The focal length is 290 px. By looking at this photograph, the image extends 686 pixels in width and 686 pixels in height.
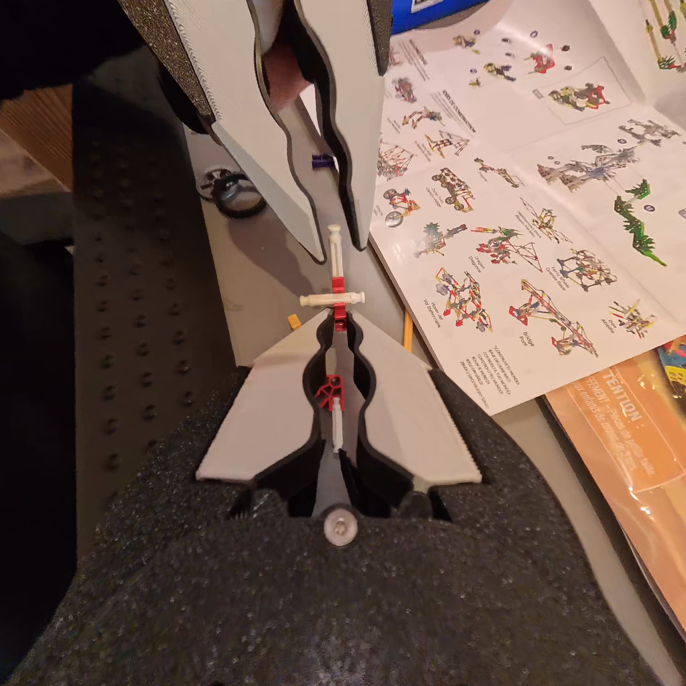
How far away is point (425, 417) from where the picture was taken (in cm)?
7.8

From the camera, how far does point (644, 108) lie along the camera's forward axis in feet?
0.837

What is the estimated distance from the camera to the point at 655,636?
0.138 m

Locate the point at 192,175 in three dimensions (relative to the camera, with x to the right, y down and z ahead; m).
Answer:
(-0.135, -0.150, 0.258)

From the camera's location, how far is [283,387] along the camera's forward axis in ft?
0.286

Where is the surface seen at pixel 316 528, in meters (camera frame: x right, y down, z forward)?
(-0.005, 0.033, 0.051)

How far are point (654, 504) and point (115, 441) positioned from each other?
0.949ft

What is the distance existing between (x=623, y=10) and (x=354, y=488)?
1.491 feet

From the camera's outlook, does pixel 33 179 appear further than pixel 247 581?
Yes

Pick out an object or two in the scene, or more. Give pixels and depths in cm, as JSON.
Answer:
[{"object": "small wheel", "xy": [232, 194], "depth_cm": 25.3}, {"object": "white rod", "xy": [337, 430], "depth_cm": 17.6}]

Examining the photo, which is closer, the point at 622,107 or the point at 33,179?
the point at 622,107

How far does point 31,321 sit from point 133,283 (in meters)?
0.085

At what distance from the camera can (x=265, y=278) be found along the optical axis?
0.223m

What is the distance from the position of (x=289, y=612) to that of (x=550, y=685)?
0.035 m

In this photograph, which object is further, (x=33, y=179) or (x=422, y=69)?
(x=33, y=179)

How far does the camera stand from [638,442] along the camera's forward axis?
0.153 metres

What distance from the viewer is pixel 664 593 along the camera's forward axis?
132mm

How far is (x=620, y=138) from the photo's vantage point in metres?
0.240
